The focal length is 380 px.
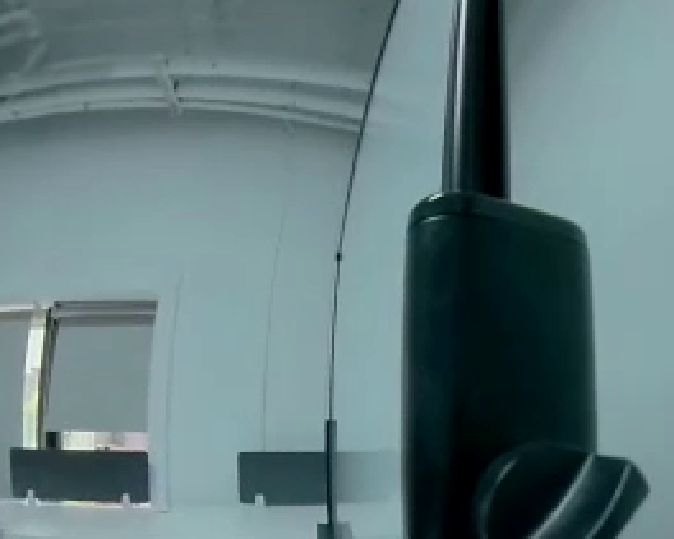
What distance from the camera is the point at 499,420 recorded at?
61 mm

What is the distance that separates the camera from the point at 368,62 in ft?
7.359

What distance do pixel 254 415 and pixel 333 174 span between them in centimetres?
136.3

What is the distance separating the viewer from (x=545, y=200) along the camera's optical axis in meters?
1.302

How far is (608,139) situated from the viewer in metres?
0.972

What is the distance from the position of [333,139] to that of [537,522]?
254.5 centimetres

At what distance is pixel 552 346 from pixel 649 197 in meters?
0.993

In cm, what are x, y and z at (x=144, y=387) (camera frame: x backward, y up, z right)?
(-204.5, -53.3, -102.9)

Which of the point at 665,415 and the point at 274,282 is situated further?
the point at 274,282

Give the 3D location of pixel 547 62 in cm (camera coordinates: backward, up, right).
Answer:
(-148.5, 92.8, 77.2)

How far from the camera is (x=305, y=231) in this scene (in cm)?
225.1

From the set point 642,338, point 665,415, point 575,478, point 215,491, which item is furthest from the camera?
point 215,491

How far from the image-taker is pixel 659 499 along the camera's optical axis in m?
0.497

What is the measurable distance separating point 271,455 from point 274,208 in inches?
50.53

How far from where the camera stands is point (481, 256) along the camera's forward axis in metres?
0.074

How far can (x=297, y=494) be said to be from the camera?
163.1cm

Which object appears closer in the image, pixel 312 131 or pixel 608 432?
pixel 608 432

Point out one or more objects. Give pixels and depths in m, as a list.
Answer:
- stand post (504,522): 0.053 m
- round black knob (557,512): 0.051 m
